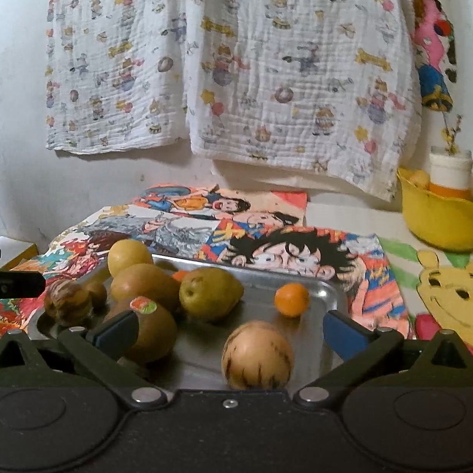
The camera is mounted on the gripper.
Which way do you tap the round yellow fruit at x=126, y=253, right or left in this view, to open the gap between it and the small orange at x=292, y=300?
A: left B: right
A: left
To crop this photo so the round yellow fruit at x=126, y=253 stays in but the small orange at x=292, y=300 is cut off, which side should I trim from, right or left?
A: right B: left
A: right
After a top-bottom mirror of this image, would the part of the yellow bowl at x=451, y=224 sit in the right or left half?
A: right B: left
A: right
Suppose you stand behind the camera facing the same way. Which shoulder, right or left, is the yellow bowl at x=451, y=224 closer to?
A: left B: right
B: right
